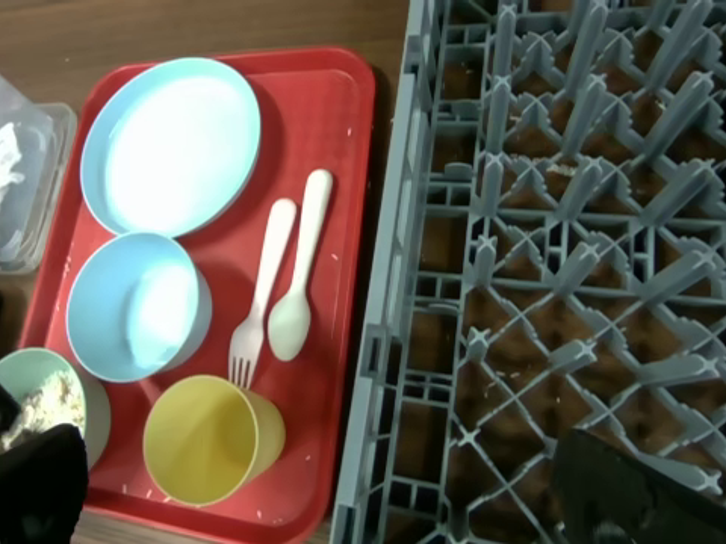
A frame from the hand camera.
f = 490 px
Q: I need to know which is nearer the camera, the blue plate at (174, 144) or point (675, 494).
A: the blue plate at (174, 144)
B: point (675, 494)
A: B: point (675, 494)
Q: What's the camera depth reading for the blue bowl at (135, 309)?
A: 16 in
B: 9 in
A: A: 16 in
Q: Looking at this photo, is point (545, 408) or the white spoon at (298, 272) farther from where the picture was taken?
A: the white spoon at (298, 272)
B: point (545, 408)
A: A: the white spoon at (298, 272)
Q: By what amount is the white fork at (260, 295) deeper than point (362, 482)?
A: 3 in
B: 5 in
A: B: 5 in
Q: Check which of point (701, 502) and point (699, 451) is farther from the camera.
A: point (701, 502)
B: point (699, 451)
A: B: point (699, 451)
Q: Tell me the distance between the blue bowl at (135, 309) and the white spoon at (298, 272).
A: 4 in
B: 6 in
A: B: 6 in
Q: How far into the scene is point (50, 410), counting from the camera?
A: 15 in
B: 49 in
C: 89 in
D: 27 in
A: A: 15 in
